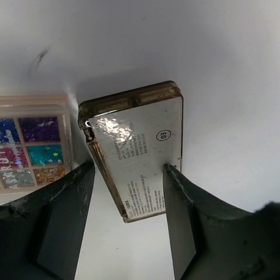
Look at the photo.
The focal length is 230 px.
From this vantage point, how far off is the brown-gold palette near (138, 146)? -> Its depth is about 5 in.
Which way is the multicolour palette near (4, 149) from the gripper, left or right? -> Left!
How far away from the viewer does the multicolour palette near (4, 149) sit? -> The depth is 5 in.
